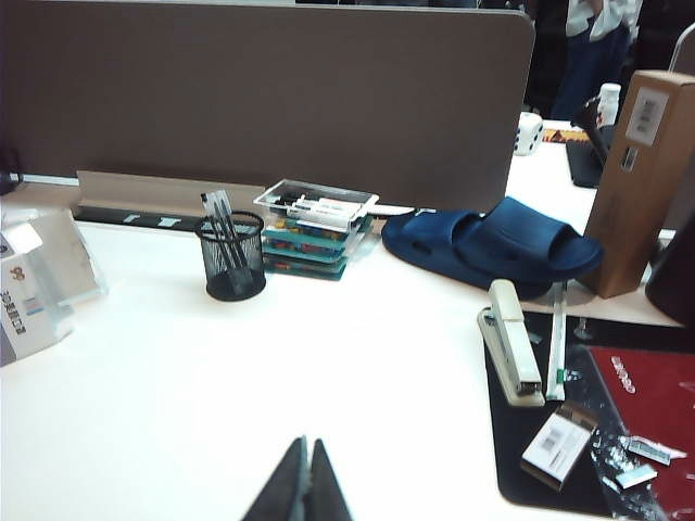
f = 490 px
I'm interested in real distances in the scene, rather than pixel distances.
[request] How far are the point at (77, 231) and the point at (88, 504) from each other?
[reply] The real-world distance between the point at (77, 231) and the point at (88, 504) is approximately 13.3 inches.
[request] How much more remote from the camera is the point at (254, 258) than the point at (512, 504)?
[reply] From the viewpoint, the point at (254, 258) is farther than the point at (512, 504) by approximately 9.4 inches.
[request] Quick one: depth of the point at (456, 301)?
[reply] In this image, the depth of the point at (456, 301) is roughly 26.9 inches.
